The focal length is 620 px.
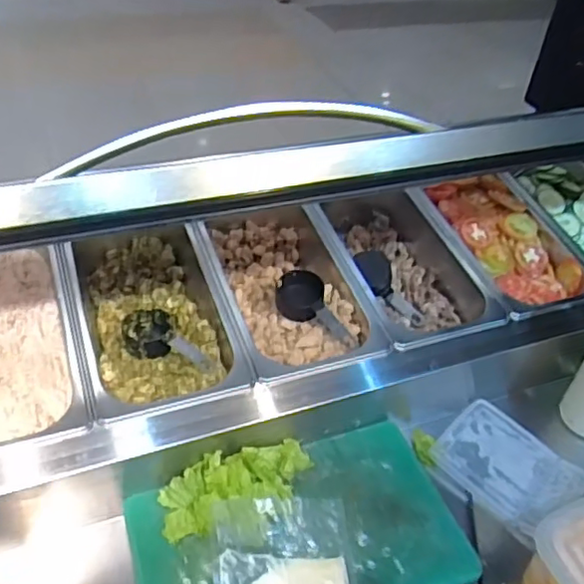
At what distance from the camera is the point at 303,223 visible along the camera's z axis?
93.0cm

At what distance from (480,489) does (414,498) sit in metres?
0.094

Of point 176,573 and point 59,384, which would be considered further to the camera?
point 59,384

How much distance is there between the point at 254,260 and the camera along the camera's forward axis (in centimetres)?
90.3

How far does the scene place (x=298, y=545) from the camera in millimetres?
623

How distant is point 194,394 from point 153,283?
0.245 meters

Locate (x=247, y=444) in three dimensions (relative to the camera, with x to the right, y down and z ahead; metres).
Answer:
(-0.049, 0.170, 0.690)

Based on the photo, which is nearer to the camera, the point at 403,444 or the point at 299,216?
the point at 403,444

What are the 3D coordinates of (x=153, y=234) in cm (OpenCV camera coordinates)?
(-19.4, -8.0, 87.4)

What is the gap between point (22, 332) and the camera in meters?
0.705

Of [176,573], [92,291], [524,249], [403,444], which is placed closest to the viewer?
[176,573]

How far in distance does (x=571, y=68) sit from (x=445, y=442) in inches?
29.34

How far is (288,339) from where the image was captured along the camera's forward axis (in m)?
0.769

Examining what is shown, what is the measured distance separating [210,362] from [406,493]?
0.268m

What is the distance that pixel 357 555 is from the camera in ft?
2.079

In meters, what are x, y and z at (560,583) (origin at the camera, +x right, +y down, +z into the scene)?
(0.250, 0.271, 0.579)

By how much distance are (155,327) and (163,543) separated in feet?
0.909

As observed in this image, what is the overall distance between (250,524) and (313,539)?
0.069 metres

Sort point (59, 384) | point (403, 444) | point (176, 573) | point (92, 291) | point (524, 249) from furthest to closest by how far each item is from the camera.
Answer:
point (524, 249) > point (92, 291) > point (403, 444) > point (59, 384) > point (176, 573)

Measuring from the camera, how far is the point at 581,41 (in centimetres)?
108.6

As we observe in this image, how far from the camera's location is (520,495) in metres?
0.734

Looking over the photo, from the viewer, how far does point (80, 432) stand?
0.632m

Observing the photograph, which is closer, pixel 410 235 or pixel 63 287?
pixel 63 287
